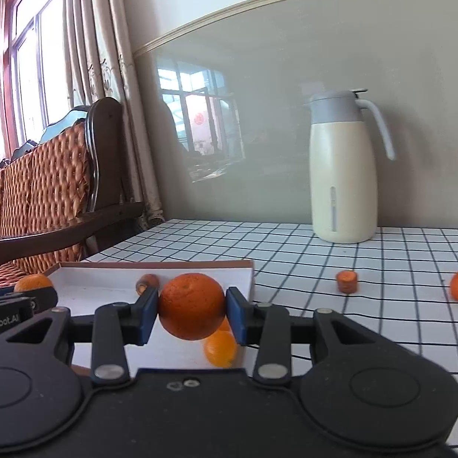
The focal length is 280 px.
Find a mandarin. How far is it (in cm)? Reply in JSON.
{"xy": [191, 302], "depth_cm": 11.8}
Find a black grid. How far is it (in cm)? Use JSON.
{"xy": [404, 267], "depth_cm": 32.1}
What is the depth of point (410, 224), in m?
0.461
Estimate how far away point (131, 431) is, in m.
0.039
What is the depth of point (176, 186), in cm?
82.4
